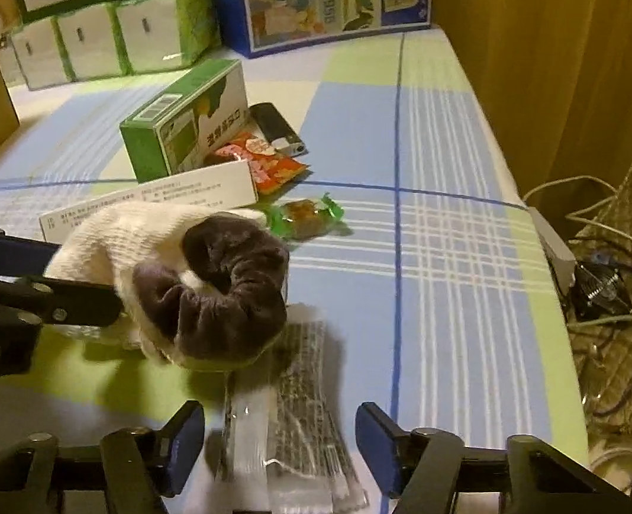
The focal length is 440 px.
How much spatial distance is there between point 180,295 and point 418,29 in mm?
565

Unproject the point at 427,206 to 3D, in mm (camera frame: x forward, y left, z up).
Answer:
(273, -70, 33)

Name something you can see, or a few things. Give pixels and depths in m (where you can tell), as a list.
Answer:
- dark scrunchie [215, 292]: 0.152 m
- clear packets [292, 464]
- worktop [446, 251]: 0.245 m

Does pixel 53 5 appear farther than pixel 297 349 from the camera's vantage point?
Yes

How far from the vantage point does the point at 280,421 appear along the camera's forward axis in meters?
0.147

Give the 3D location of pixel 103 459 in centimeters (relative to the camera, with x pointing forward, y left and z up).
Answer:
(7.6, 4.3, -4.1)

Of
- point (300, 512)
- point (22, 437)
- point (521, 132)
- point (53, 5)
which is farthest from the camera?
point (521, 132)

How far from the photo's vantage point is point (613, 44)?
561mm

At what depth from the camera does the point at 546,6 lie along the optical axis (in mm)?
544

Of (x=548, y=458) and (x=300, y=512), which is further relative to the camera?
(x=300, y=512)

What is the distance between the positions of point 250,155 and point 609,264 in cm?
66.5

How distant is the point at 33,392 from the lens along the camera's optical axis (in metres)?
0.177

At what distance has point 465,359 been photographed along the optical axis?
0.633ft

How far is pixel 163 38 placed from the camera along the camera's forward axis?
0.432 meters

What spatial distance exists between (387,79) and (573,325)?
45.5cm

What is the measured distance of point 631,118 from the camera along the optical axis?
646mm

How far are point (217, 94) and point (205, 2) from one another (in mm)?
251

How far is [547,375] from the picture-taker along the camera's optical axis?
7.28 inches
